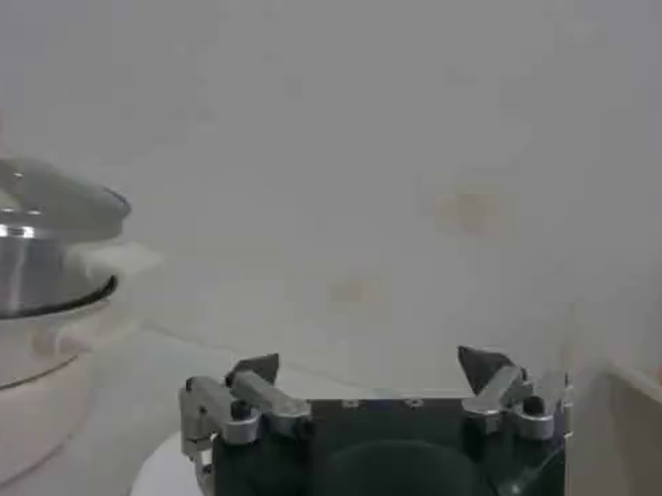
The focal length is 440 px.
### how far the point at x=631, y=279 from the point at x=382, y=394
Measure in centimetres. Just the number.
44.9

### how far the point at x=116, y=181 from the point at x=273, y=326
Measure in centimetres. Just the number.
33.2

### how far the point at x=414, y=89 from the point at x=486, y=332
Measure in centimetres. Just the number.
40.1

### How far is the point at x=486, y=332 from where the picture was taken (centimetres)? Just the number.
70.9

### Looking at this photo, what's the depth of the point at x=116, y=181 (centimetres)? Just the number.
69.4

